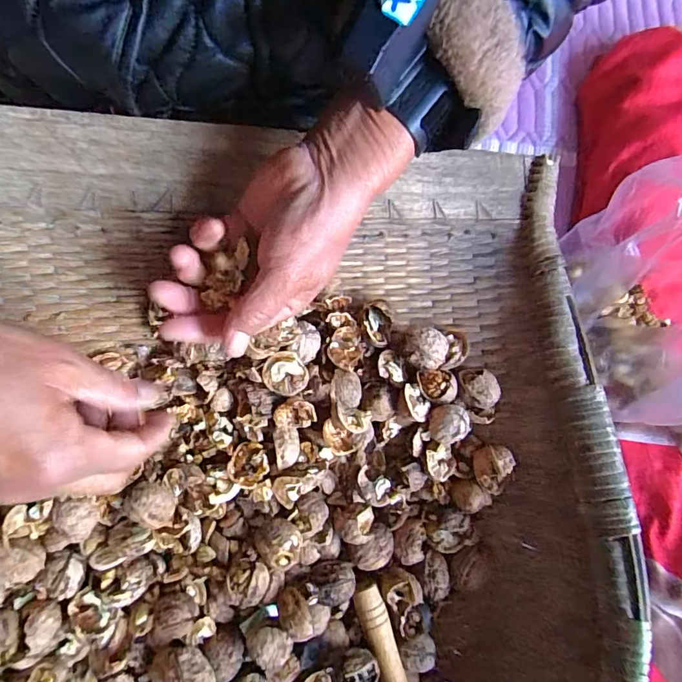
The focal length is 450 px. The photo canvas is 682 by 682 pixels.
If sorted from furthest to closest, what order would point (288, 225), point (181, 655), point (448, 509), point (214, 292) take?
point (448, 509) > point (181, 655) > point (214, 292) > point (288, 225)

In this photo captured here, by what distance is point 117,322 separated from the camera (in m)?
0.300

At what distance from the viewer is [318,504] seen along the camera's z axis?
1.084ft

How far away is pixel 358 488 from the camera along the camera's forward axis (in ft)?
1.135

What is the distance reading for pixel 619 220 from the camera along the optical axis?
0.344 metres

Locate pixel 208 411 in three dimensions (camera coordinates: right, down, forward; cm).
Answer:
(-9.6, 5.1, 32.4)

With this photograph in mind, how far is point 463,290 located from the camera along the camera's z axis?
1.206 feet

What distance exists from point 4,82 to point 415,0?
0.268 metres

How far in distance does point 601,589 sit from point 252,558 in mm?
245

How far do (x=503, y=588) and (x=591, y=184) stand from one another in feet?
1.345

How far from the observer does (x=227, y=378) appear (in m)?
0.323

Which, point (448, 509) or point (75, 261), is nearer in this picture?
point (75, 261)

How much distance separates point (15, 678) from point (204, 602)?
4.75 inches

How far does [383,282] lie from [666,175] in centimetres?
20.9

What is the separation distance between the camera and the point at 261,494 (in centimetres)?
32.3

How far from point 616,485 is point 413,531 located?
15.4 centimetres

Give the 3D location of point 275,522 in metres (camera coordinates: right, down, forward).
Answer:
(-0.046, 0.128, 0.313)

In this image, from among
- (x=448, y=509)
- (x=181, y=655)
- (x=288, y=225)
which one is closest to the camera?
(x=288, y=225)

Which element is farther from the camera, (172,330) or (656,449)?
(656,449)

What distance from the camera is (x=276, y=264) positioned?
23.5 centimetres

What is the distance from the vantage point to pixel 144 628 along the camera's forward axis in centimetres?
31.0

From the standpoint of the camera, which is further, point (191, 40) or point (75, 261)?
point (75, 261)

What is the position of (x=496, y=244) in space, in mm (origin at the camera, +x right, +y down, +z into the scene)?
(125, -78, 358)
